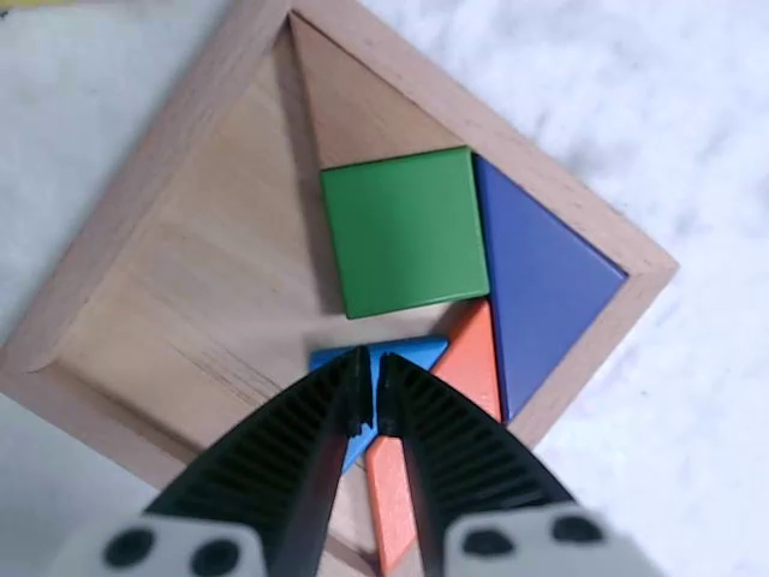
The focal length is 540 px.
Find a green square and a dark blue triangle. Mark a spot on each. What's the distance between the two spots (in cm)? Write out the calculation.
Green square: pixel (405, 228), depth ≈ 12.4 cm
Dark blue triangle: pixel (540, 281), depth ≈ 12.9 cm
Gap in the image plane ≈ 3.4 cm
Depth gap = 12.9 − 12.4 = 0.5 cm
Total distance = √(gap in the image plane² + depth gap²) = √(3.4² + 0.5²) = 3.4 cm
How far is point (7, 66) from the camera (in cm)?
12.0
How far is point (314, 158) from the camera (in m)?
0.128
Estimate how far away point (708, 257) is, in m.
0.142
